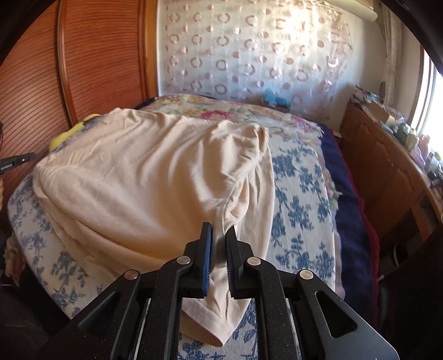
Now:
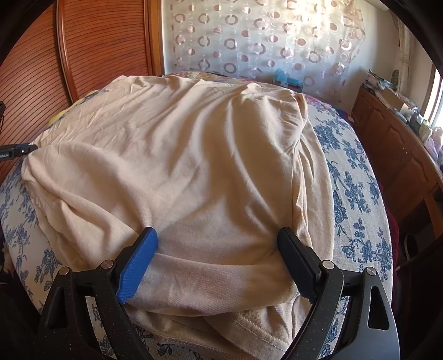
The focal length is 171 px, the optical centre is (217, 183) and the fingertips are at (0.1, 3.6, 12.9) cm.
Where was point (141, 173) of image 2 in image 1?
[133, 199]
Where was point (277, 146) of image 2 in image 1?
[227, 178]
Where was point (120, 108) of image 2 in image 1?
[116, 141]
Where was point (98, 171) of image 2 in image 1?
[102, 197]
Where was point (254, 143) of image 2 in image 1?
[211, 178]
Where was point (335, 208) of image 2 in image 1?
[274, 226]
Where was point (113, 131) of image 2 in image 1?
[111, 163]
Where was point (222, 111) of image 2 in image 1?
[194, 150]
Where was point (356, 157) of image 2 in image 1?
[311, 182]
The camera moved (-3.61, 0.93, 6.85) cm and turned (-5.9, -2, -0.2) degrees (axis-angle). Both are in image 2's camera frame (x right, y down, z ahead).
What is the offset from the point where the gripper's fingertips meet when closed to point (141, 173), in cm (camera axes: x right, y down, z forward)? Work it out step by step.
Same point in image 1: (133, 199)
Lens distortion: small
Without the rotation = (133, 199) rotated by (5.9, 2, 0.2) degrees = (141, 181)
Disparity in y = 181 − 173 = 8 px, too small to triangulate
Depth by eye ≈ 14.9 cm
Right of the camera ≈ -7.1 cm
Down from the camera ≈ -1.0 cm
From the fingertips = (right, down, depth) − fingertips = (-7.1, -1.0, 14.9) − (0.1, 3.6, 12.9) = (-7.2, -4.6, 2.0) cm
Between the fingers? no
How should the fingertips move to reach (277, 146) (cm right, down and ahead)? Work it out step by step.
Same point in image 1: (227, 178)
Lens distortion: too large to triangulate
Depth by eye ≈ 14.6 cm
Right of the camera ≈ 5.5 cm
Down from the camera ≈ -3.4 cm
From the fingertips = (right, down, depth) − fingertips = (5.5, -3.4, 14.6) − (0.1, 3.6, 12.9) = (5.4, -7.0, 1.7) cm
Between the fingers? no
